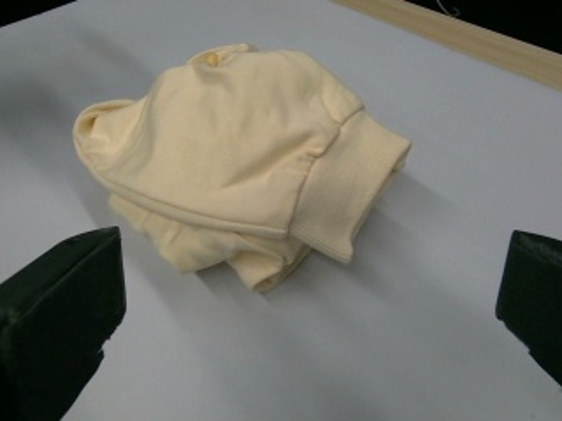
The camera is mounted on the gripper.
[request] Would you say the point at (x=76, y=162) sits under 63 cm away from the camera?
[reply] Yep
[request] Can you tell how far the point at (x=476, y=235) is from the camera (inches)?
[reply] Approximately 9.1 in
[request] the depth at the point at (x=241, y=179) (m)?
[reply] Approximately 0.190 m
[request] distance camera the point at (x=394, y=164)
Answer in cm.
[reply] Approximately 20.5 cm
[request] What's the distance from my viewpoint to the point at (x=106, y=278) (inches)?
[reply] Approximately 3.1 in
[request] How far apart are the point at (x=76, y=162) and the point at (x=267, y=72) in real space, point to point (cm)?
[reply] Approximately 17.8 cm
